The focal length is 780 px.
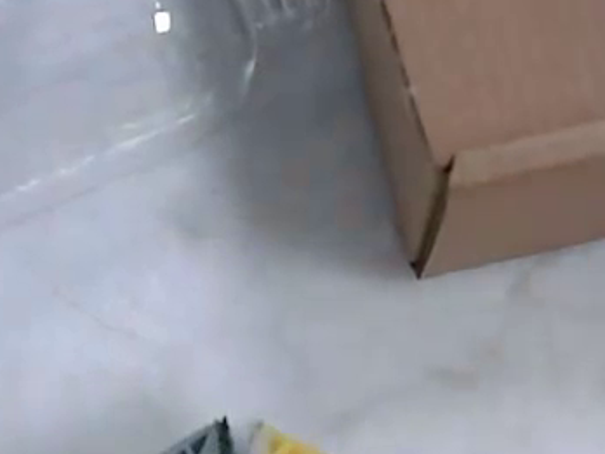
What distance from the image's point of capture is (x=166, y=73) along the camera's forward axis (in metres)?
0.157

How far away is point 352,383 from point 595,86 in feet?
0.227

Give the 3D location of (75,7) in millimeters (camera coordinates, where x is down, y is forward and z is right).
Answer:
(-43, 161, -45)

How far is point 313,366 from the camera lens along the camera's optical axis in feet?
0.460

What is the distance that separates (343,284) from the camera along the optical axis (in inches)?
5.66

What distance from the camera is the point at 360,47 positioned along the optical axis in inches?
6.06

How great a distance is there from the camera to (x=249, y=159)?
151mm

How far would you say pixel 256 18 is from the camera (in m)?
0.159

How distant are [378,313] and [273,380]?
0.022 metres

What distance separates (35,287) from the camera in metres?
0.147

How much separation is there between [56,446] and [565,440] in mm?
90

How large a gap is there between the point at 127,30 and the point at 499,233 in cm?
8.4

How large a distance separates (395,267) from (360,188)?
16 mm

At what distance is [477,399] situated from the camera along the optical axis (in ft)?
0.451

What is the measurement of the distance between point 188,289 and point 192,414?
0.91 inches

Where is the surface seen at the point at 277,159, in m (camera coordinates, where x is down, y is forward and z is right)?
(-0.013, 0.151, -0.005)

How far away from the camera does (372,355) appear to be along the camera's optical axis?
14.0 cm

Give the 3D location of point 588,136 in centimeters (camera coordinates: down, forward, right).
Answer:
(-1.1, 10.0, 3.5)
